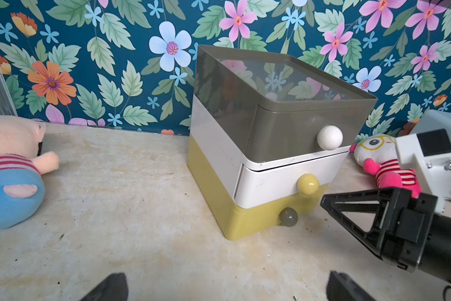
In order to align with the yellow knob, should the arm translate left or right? right
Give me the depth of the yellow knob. 30.0 cm
